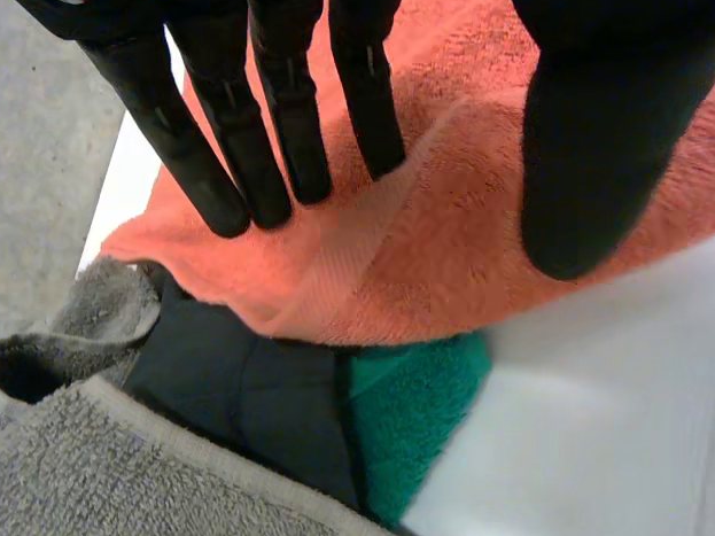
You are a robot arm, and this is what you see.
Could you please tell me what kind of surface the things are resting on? They are resting on a smooth white surface.
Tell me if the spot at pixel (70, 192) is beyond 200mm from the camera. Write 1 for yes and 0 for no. 1
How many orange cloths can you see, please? Just one.
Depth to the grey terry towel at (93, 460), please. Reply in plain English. The z-distance from the camera to the grey terry towel at (93, 460) is 139mm.
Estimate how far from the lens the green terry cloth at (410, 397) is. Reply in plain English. The green terry cloth at (410, 397) sits 146mm from the camera.
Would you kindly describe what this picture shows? A black robotic hand reaches over an orange terry cloth, with grey, black and green fabrics lying nearby on a white surface.
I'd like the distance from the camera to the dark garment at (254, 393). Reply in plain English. The dark garment at (254, 393) appears at a camera distance of 154mm.
